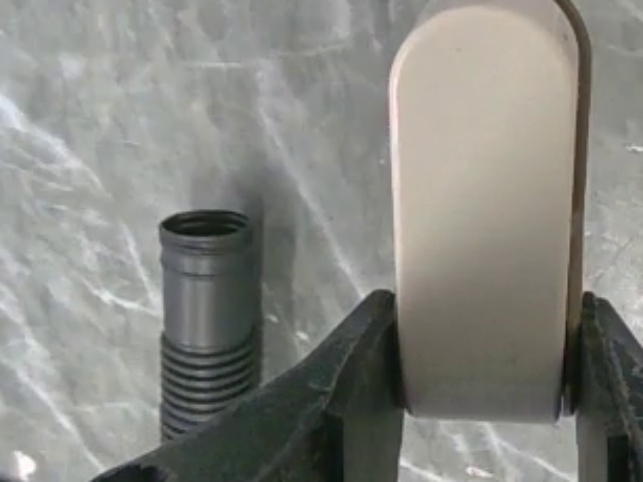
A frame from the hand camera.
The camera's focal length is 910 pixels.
Relative to the camera, is the spot at (135, 384) nearer than the spot at (183, 376)? True or false?
Answer:
False
please estimate depth for the spot at (480, 101)
Answer:
0.103 m
is the spot at (103, 357) nearer to camera compared to the spot at (264, 74)
True or false?
Answer:
False
Determine whether the spot at (130, 147) or the spot at (321, 181) is closer to the camera.
Answer:
The spot at (321, 181)
distance from the spot at (103, 357) to the spot at (183, 376)?
Answer:
0.068 m
What's the as-the-crow-flies distance from the spot at (130, 147) to the spot at (321, 181)?
Answer:
0.069 m
